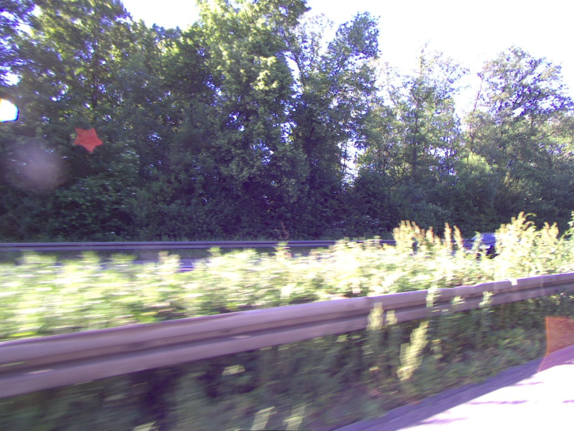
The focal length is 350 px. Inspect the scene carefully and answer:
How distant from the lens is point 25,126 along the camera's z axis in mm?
15315

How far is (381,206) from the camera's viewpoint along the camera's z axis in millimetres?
28730

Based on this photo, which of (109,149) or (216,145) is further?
(216,145)

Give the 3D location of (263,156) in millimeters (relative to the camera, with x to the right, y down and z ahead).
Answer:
(-1422, -3399, 20976)

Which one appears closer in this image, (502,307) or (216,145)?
(502,307)

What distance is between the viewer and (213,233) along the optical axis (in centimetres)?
1987

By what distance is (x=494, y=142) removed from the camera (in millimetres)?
45958

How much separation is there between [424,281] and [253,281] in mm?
1997

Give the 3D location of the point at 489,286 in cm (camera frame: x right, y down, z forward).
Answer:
(257, 87, 461)

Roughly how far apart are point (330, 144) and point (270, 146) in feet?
21.0

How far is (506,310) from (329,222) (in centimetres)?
2035

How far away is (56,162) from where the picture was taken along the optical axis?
16282 mm

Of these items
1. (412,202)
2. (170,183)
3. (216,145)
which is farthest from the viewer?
(412,202)

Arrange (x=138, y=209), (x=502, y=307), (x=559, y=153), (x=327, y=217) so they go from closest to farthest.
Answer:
1. (x=502, y=307)
2. (x=138, y=209)
3. (x=327, y=217)
4. (x=559, y=153)

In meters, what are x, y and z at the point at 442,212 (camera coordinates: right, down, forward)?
(13.65, -0.25, 31.83)

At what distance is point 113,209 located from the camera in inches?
715

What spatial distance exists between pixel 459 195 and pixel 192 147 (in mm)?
25395

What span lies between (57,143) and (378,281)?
1610 cm

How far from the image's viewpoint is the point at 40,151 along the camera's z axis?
15.6 m

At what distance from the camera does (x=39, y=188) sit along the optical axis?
1581cm

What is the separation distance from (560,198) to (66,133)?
5202cm

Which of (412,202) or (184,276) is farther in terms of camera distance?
(412,202)

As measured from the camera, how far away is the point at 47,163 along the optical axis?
1613 centimetres
